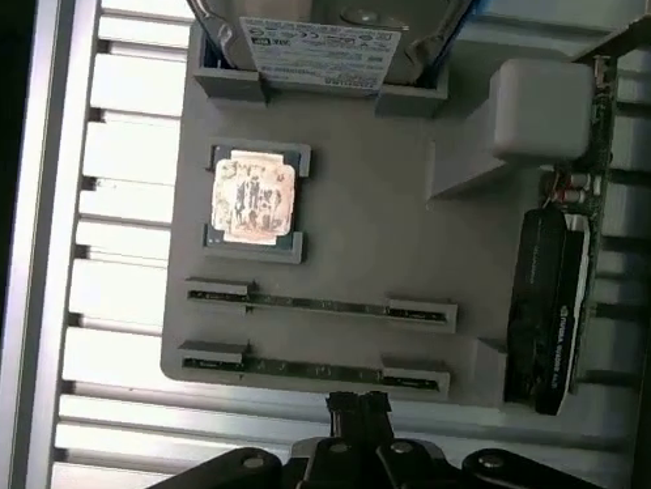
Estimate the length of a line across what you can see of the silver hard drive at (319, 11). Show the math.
Real size ~ 10.2 cm
Endpoints: (194, 11), (468, 11)
Size in the image = 468 - 194 = 274 px
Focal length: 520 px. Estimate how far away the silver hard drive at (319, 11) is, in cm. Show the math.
Depth = focal length * real size / size in the image = 520 * 10.2 / 274 = 19.4 cm
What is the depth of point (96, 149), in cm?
29.5
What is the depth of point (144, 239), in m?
0.30
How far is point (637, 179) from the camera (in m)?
0.30
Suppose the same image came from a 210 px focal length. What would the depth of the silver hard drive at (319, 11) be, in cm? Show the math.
Depth = focal length * real size / size in the image = 210 * 10.2 / 274 = 7.8 cm
